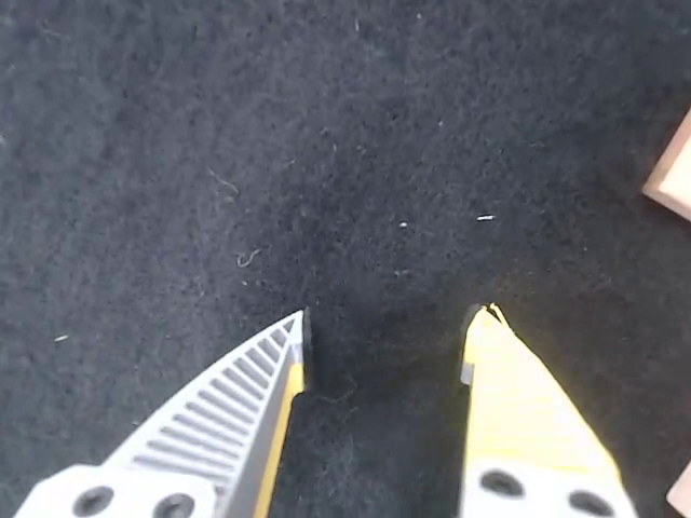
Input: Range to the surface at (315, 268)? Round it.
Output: ~12 centimeters
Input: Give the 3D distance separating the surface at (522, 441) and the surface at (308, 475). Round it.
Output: ~6 centimeters
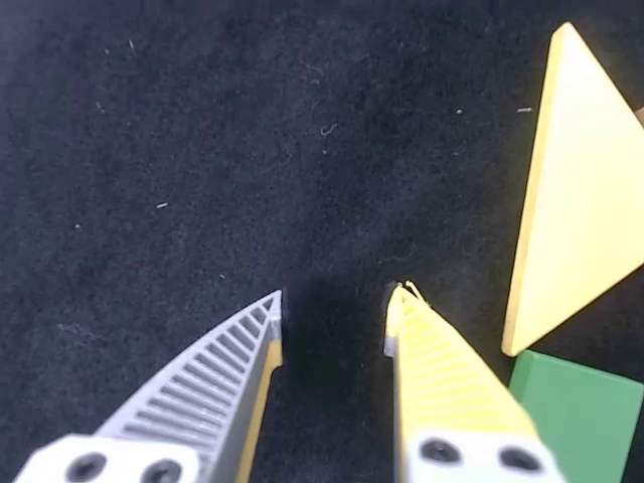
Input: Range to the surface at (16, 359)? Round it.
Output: ~14 centimeters
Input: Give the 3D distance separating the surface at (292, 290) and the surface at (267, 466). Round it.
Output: ~5 centimeters
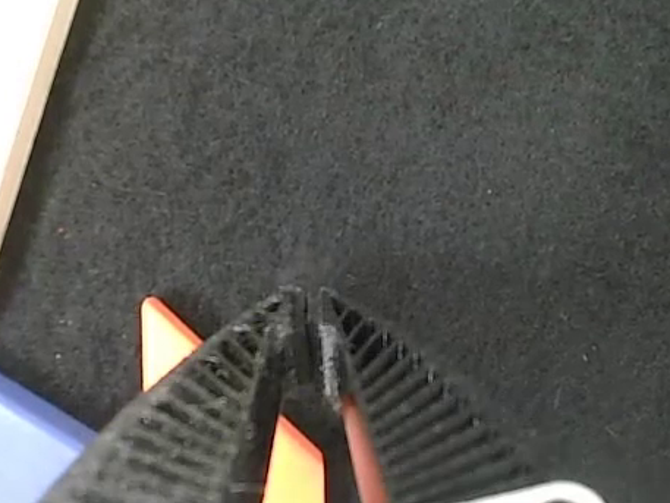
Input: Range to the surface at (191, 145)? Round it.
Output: ~14 centimeters
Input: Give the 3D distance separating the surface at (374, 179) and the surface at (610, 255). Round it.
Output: ~5 centimeters
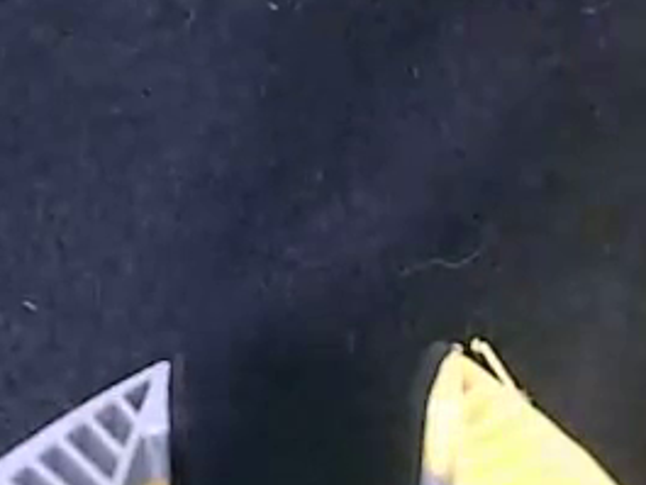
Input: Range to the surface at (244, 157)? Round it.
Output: ~14 centimeters
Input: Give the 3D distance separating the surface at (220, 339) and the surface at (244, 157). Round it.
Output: ~2 centimeters
